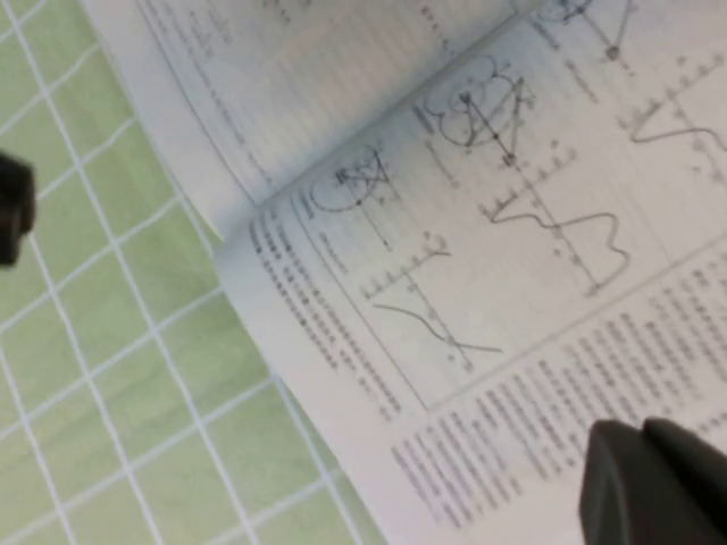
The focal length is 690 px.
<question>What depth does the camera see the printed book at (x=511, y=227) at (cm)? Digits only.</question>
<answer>23.1</answer>
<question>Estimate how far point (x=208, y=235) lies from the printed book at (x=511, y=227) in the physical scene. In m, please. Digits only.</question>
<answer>0.139</answer>
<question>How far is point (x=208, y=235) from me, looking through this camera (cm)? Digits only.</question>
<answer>30.5</answer>
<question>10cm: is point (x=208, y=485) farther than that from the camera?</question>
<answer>Yes.</answer>
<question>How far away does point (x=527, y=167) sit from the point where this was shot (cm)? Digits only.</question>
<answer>23.0</answer>
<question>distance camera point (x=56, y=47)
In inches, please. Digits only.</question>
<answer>13.6</answer>
